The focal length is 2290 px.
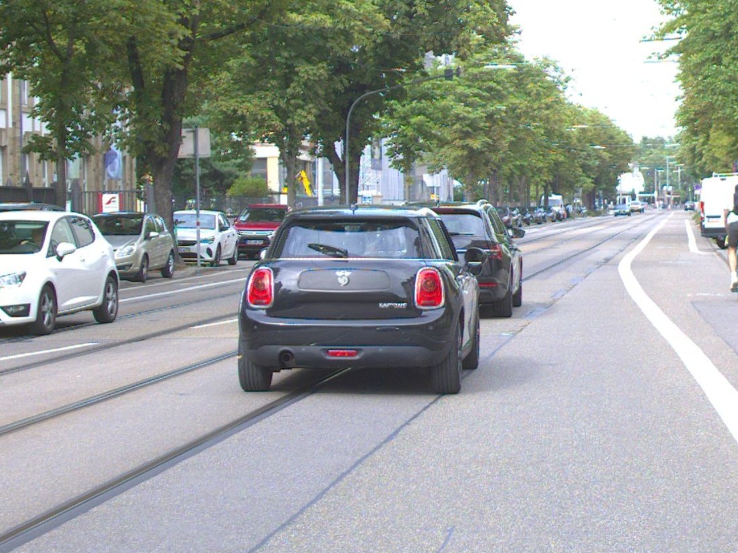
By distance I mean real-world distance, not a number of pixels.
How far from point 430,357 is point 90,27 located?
30.6 m

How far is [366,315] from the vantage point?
16.5 m

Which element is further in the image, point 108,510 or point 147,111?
point 147,111

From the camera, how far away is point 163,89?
179 feet

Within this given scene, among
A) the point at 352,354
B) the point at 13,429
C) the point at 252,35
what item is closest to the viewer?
the point at 13,429

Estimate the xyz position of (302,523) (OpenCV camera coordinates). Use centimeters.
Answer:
(-31, 114, 1070)

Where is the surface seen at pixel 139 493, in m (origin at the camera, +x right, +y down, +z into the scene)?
(-1.15, 1.08, 11.56)

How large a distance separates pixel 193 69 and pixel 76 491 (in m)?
43.7

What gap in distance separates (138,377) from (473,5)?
6099cm

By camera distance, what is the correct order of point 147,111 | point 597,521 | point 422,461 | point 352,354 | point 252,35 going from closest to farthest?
point 597,521 → point 422,461 → point 352,354 → point 147,111 → point 252,35

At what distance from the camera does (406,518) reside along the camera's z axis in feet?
35.6

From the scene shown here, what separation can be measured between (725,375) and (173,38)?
30089mm

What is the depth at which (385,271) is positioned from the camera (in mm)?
16582

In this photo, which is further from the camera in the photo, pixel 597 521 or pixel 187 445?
pixel 187 445

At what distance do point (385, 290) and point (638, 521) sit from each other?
20.1 feet

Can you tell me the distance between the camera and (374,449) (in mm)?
13661

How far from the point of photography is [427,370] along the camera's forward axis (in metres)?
16.7

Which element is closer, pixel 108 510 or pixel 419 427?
pixel 108 510

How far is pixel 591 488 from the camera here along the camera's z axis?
11901 mm

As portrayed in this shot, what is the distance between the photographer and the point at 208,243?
191ft

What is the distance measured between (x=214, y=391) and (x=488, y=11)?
61.5 m

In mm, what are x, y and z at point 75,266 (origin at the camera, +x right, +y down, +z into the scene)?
(-3433, -117, 27013)

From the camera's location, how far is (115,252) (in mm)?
28521
